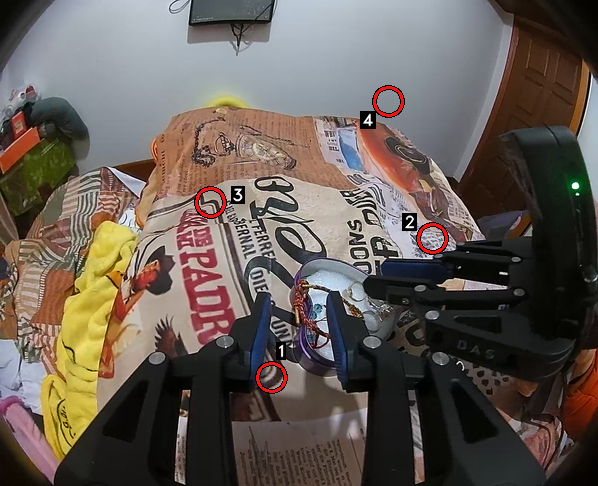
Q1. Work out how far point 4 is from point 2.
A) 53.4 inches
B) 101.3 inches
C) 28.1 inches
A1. A)

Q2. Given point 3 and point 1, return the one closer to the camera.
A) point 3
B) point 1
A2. B)

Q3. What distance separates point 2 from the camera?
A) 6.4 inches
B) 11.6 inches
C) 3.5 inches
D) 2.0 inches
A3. B)

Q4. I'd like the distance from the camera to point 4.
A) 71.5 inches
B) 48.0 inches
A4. B)

